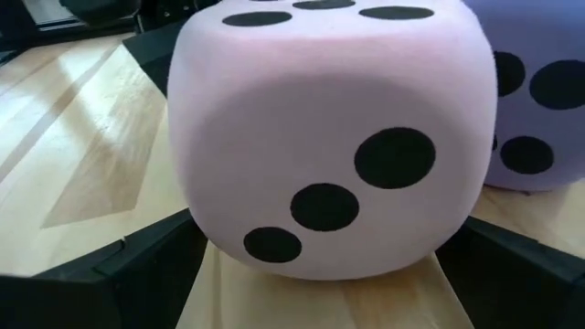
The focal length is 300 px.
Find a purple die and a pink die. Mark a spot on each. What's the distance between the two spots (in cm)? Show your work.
Purple die: at (536, 100), depth ~ 9.9 cm
Pink die: at (330, 137), depth ~ 6.1 cm
Difference across the image ~ 7.6 cm
Depth difference = 9.9 - 6.1 = 3.8 cm
Distance = sqrt(difference across the image**2 + depth difference**2) = sqrt(7.6**2 + 3.8**2) = 8.5 cm
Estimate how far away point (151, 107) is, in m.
0.238
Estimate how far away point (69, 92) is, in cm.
28.5
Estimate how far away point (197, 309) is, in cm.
10.5
